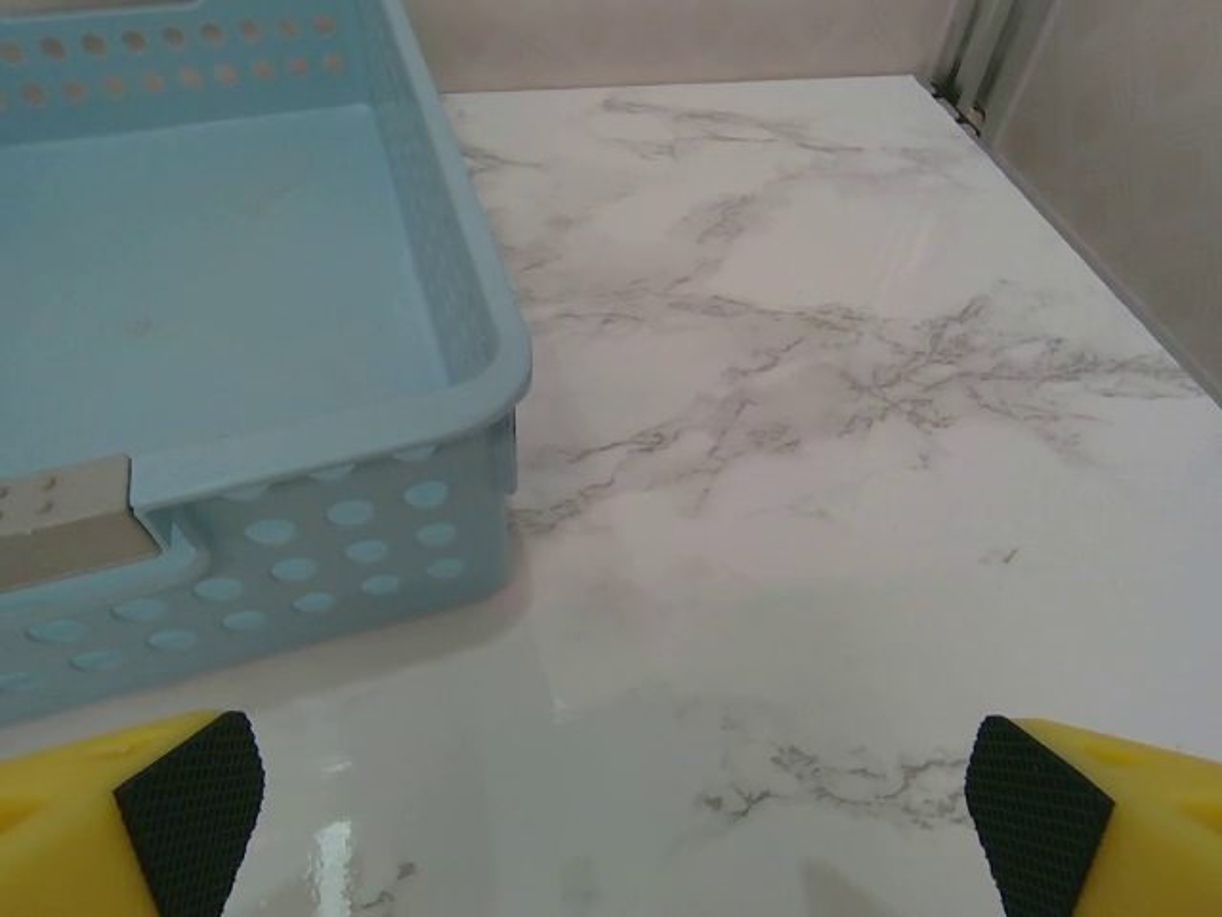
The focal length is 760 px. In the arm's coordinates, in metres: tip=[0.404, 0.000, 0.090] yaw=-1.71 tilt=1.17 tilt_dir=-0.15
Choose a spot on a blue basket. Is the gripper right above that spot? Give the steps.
Blue basket: at (210, 344)
Going straight down, the gripper lands at: (604, 893)
Gap right in the image ≈ -0.131 m
Gap up in the image ≈ 0.153 m
Image right, in the arm's axes = (cos(yaw), sin(yaw)) = (cos(-1.71), sin(-1.71)) = (-0.139, -0.990)
Image up, in the arm's axes = (-sin(yaw), cos(yaw)) = (0.990, -0.139)
Move = gap right × image right + gap up × image up = -0.131 × (-0.139, -0.990) + 0.153 × (0.990, -0.139) = (0.170, 0.108) m
New position = tip + move = (0.404, 0.000) + (0.170, 0.108) = (0.574, 0.108) m
Length of the move = √(0.170² + 0.108²) = 0.201 m
Lined up (within 0.02 m)? 0.201 ≥ 0.02, so no
